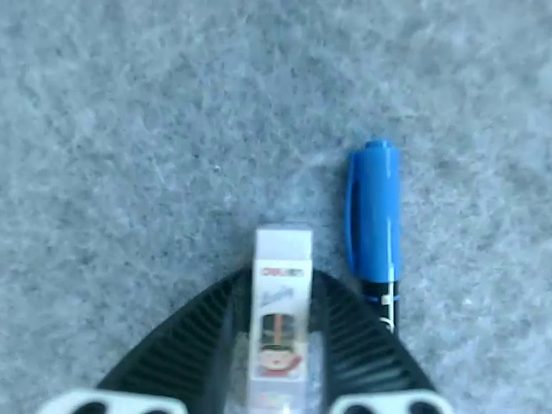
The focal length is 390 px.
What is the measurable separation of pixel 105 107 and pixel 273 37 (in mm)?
54

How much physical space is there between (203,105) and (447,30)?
0.077 meters

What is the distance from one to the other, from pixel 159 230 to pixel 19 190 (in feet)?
0.141

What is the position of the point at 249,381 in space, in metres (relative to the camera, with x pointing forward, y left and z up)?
(0.108, 0.010, -0.048)

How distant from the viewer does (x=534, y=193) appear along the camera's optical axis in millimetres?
122

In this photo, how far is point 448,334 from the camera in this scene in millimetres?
125

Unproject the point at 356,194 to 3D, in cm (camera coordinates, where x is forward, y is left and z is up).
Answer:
(11.4, -2.1, 0.4)

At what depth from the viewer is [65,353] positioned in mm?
121

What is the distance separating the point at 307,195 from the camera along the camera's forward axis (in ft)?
0.393

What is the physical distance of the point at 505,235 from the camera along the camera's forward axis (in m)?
0.123

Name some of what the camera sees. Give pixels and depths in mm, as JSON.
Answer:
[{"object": "white block", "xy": [282, 293], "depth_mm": 106}, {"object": "blue pen", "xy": [373, 207], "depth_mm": 111}]

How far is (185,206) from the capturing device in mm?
119

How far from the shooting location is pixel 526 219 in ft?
0.402

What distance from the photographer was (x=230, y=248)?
0.120 meters
